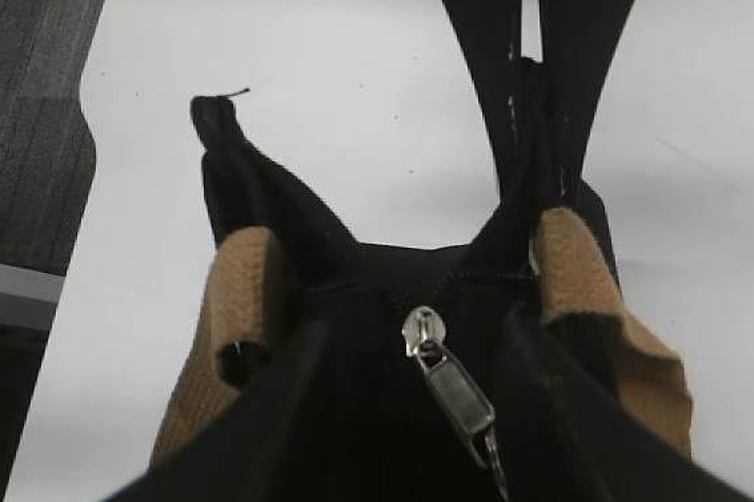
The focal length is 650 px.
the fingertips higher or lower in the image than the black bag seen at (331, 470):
higher
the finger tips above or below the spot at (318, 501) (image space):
above
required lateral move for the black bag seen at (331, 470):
left
